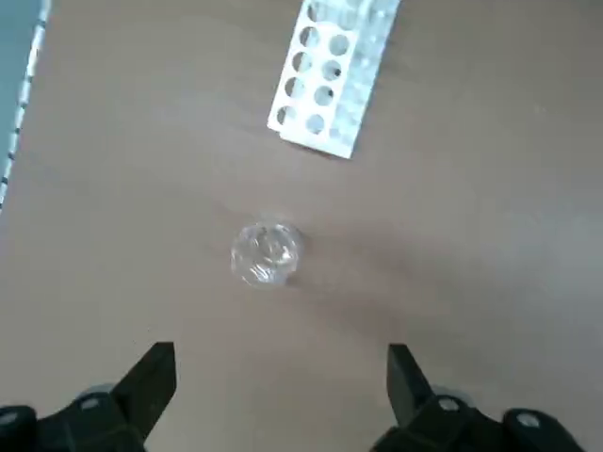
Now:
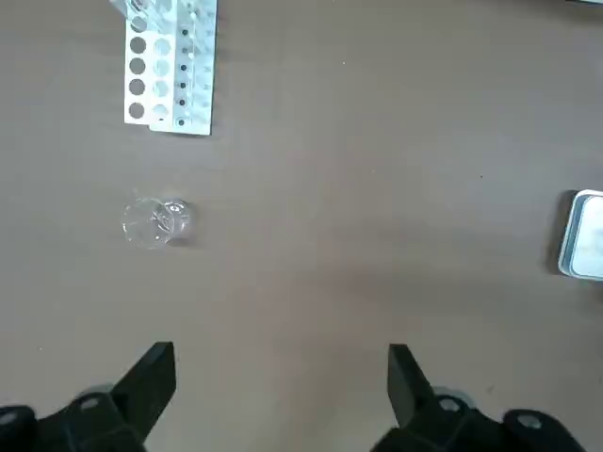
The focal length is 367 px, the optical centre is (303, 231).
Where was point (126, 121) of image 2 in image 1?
[269, 125]
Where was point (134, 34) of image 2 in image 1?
[309, 23]
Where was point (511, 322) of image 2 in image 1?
out of view
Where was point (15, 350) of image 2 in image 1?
[63, 352]
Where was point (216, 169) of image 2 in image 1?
[345, 201]
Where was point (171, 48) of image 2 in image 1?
[350, 48]
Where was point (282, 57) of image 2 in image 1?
[460, 85]
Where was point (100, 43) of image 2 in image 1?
[246, 25]
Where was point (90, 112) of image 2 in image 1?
[215, 102]
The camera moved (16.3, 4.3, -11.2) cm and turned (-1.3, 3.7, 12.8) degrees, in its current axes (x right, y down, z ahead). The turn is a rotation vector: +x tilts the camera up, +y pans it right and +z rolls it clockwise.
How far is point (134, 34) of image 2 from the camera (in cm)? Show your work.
In image 1: (309, 23)
Lens distortion: small
Corrected for the turn = (309, 23) rotated by (1.3, -3.7, -12.8) degrees = (237, 17)
Shift in x = 237 - 134 = 103 px
Pixels from centre = 237 - 303 = -66 px
Depth = (focal length · move right - pixels from centre · move ahead) / shift = (367 · 16.3 - (-66) · (-11.2)) / 103 = (5982.1 - 739.2) / 103 = 5242.9 / 103 = 50.9 cm
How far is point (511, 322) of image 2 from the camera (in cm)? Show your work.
In image 1: out of view, so can't triangulate
Depth by eye ≈ 65.9 cm
